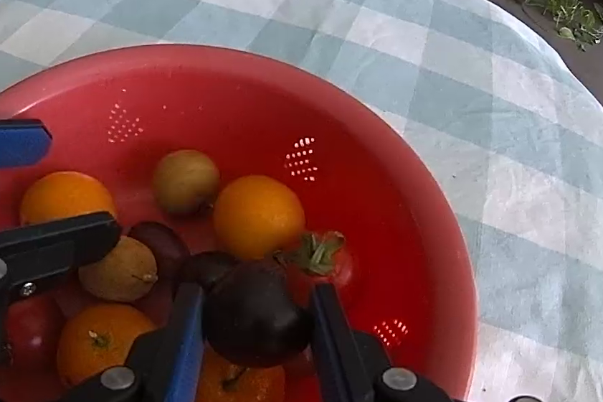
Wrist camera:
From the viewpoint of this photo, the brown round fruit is 7.0 inches away.
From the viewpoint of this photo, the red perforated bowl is 5.4 inches away.
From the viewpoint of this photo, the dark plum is 4.3 inches away.
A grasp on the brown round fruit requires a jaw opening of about 1.1 inches.
